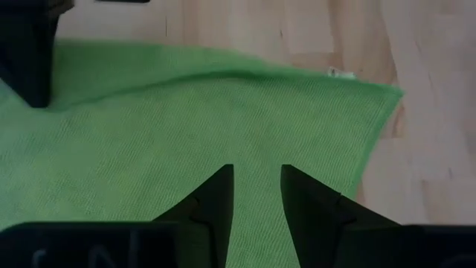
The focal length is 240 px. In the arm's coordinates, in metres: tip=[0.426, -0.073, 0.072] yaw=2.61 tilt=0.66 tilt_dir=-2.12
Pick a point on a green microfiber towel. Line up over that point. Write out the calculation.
Green microfiber towel: pixel (164, 112)
Where the gripper would land: (252, 192)
Error right in the image ≈ -0.069 m
Error up in the image ≈ 0.060 m
Image right, in the arm's axes = (cos(yaw), sin(yaw)) = (cos(2.61), sin(2.61)) = (-0.862, 0.507)
Image up, in the arm's axes = (-sin(yaw), cos(yaw)) = (-0.507, -0.862)
Move = error right × image right + error up × image up = -0.069 × (-0.862, 0.507) + 0.060 × (-0.507, -0.862) = (0.029, -0.087) m
Goal = tip + move = (0.426, -0.073) + (0.029, -0.087) = (0.455, -0.160) m
Length of the move = √(0.029² + (-0.087)²) = 0.092 m
Already lined up (within 0.02 m)? 0.092 ≥ 0.02, so no
